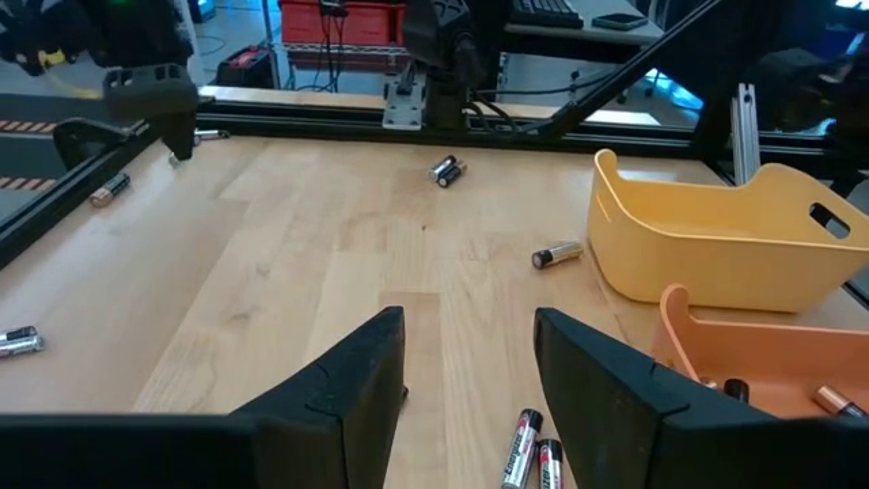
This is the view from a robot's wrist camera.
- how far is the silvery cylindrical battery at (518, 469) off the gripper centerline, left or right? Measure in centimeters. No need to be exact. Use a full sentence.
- The left/right gap between the gripper fingers and the silvery cylindrical battery at (518, 469) measures 3 cm right.
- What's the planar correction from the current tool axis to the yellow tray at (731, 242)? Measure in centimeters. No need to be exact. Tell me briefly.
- The gripper should go 20 cm right and 5 cm down.
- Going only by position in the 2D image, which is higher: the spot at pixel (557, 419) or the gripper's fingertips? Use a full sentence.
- In the 2D image, the gripper's fingertips appear higher than the spot at pixel (557, 419).
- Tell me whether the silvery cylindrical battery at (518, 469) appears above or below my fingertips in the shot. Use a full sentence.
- The silvery cylindrical battery at (518, 469) appears below the fingertips in the shot.
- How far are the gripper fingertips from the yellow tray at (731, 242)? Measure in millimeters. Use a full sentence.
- The yellow tray at (731, 242) sits 283 mm from the gripper's fingertips.
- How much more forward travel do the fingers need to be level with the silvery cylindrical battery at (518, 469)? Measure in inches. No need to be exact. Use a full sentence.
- Looking down the gripper's axis, the fingertips are behind the silvery cylindrical battery at (518, 469) by 3 in.
